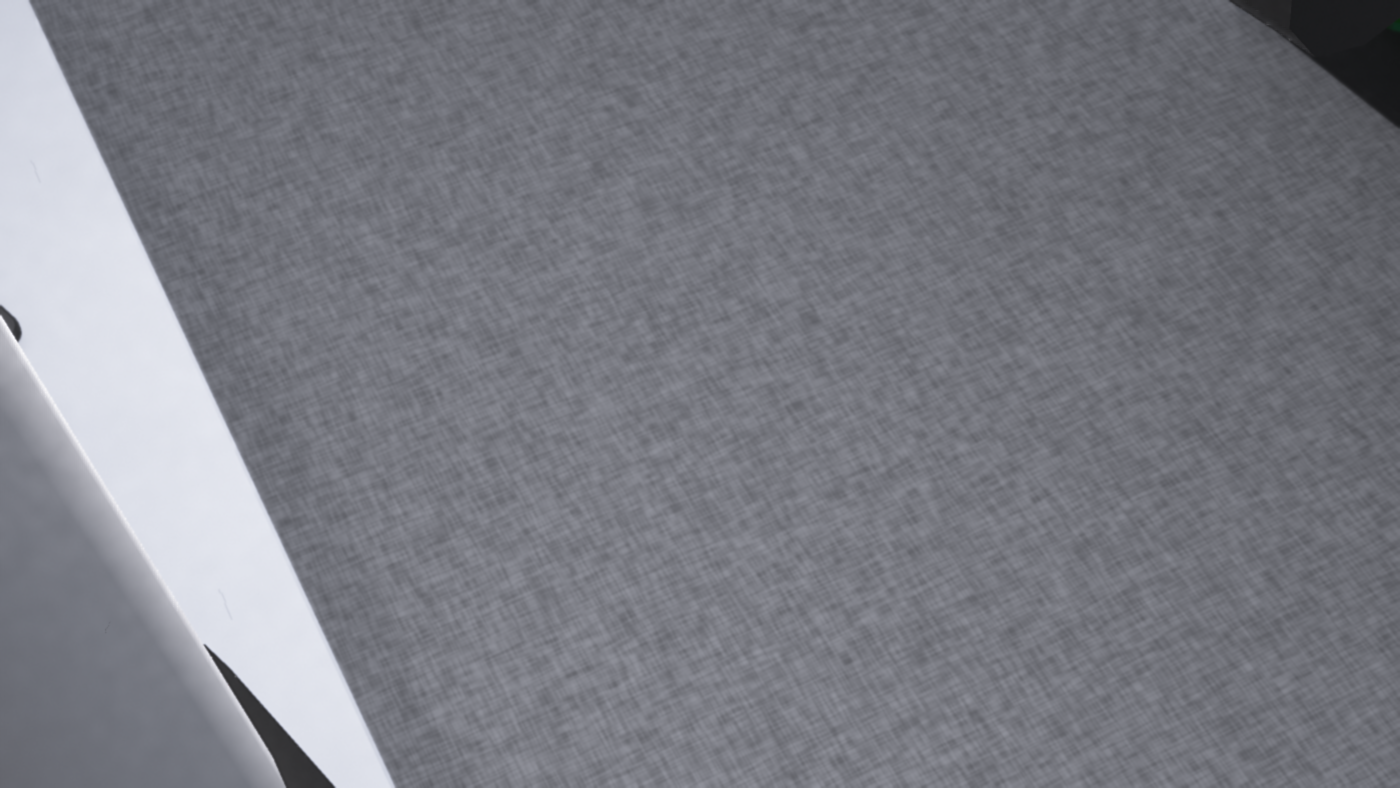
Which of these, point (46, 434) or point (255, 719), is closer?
point (46, 434)

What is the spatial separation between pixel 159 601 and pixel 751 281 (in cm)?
139.0

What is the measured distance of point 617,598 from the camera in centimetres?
176.2

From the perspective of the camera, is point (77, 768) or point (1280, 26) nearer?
point (1280, 26)

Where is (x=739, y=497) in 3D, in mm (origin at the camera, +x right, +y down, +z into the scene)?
(33, 86, 1820)

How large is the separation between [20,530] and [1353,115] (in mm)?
1774

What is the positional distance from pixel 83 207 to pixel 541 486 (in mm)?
692

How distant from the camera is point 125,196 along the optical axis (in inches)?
79.95

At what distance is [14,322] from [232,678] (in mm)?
441

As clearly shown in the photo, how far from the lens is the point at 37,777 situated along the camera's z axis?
1.887 ft

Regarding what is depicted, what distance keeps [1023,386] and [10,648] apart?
4.694ft

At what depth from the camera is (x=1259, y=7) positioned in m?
0.484

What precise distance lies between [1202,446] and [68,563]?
56.50 inches

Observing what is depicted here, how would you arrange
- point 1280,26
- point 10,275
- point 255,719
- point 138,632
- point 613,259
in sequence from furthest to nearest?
point 613,259, point 10,275, point 255,719, point 138,632, point 1280,26

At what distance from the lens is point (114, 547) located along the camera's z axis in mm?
558

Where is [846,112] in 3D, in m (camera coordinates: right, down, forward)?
(0.139, -0.268, 2.085)

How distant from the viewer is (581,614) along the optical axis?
1.753 m

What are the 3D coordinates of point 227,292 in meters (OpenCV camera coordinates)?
(-0.422, -0.091, 1.960)

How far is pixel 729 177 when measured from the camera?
6.681ft

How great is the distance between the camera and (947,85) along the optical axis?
2.105 m

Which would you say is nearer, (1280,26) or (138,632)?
(1280,26)

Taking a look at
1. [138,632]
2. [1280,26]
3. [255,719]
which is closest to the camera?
[1280,26]

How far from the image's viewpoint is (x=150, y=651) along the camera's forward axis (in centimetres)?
58.2
